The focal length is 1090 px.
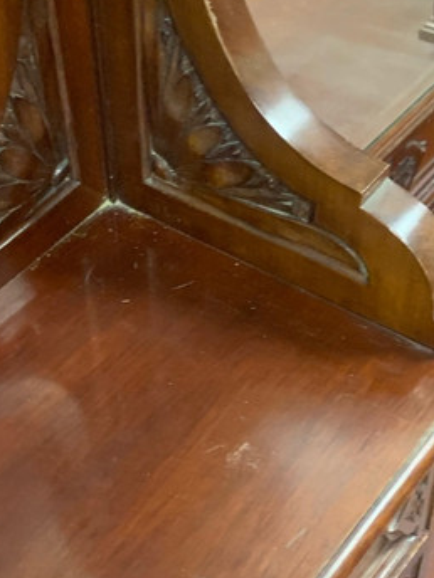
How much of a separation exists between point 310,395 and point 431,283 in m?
0.08

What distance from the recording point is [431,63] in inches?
33.8

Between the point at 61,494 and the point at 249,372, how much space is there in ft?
0.38

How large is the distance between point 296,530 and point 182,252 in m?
0.20

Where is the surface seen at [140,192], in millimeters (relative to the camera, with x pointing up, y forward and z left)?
(55, 637, 44)

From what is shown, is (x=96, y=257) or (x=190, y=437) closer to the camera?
(x=190, y=437)

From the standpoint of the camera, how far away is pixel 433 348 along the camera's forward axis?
1.82ft

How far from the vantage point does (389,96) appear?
82 centimetres

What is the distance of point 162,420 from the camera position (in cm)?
53

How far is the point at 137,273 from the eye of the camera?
2.01 ft

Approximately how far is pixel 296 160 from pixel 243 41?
0.06 m

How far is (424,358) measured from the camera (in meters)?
0.55

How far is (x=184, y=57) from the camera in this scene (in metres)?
0.57

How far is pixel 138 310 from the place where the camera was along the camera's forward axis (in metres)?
0.59

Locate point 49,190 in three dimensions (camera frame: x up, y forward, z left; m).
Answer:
(0.05, 0.61, 0.09)

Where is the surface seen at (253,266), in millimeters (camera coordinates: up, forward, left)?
(12, 612, -20)

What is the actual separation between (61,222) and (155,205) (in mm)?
55

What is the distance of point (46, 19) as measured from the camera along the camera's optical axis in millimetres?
554

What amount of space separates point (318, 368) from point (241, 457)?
0.07 m
